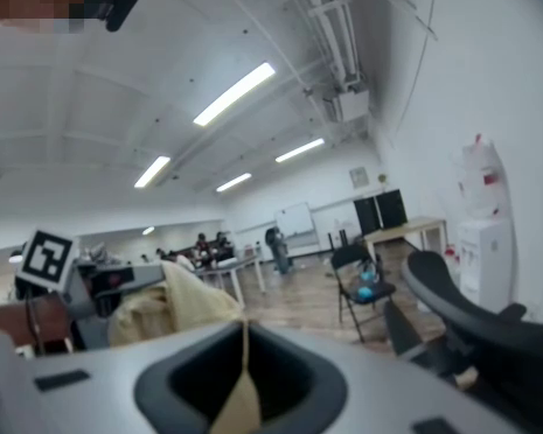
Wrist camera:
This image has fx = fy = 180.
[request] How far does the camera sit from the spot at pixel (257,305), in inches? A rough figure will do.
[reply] The spot at pixel (257,305) sits about 109 in away.
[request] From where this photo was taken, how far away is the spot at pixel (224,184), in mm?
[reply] Maybe 5274 mm.
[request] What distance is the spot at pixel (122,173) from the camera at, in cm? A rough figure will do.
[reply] It's 378 cm away.
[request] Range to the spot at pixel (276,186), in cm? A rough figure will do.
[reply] That's 581 cm.
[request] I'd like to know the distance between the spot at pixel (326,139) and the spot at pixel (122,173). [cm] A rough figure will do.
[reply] Best guess: 562 cm.
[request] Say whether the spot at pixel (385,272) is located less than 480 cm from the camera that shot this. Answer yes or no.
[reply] Yes.
